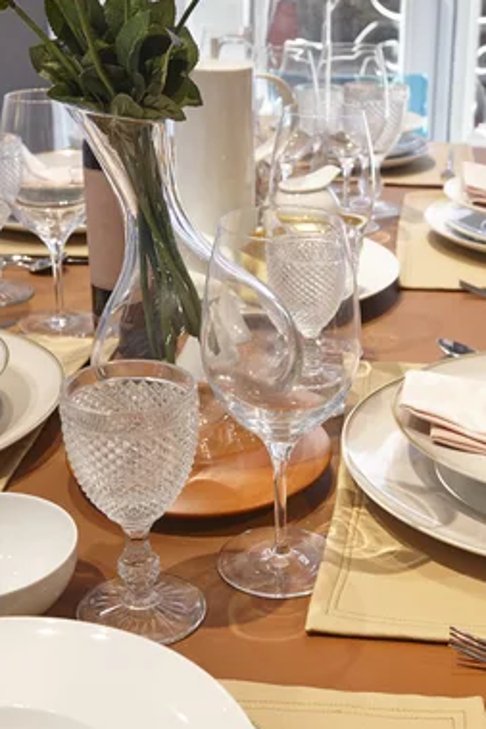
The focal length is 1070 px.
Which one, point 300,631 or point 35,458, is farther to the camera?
point 35,458

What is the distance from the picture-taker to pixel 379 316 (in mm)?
1178

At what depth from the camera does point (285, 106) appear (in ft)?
4.37

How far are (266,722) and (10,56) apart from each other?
104 inches

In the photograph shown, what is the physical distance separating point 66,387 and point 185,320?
0.67 feet

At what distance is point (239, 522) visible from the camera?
78cm

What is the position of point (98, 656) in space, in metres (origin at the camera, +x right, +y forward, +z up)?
(-0.07, 0.53, -0.14)

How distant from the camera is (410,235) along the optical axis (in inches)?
57.6

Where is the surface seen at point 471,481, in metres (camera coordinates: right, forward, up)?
(0.16, 0.77, -0.08)

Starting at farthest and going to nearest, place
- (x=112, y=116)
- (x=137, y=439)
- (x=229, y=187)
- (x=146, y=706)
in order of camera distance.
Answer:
1. (x=229, y=187)
2. (x=112, y=116)
3. (x=137, y=439)
4. (x=146, y=706)

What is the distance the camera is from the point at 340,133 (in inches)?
46.6

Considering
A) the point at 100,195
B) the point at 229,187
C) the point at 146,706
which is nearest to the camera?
the point at 146,706

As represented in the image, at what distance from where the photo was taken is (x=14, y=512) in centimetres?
72

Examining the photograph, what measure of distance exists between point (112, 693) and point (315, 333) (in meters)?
0.35

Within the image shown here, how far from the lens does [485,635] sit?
2.06 ft

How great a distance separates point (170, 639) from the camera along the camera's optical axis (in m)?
0.64

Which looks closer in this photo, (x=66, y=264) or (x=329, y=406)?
(x=329, y=406)

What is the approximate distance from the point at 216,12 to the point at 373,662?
297 centimetres

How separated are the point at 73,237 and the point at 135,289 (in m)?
0.63

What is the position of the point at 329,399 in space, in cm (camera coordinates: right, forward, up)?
(6, 70, -2)

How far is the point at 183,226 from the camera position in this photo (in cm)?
86

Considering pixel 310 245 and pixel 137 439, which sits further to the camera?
pixel 310 245

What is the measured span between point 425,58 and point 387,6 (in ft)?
0.62
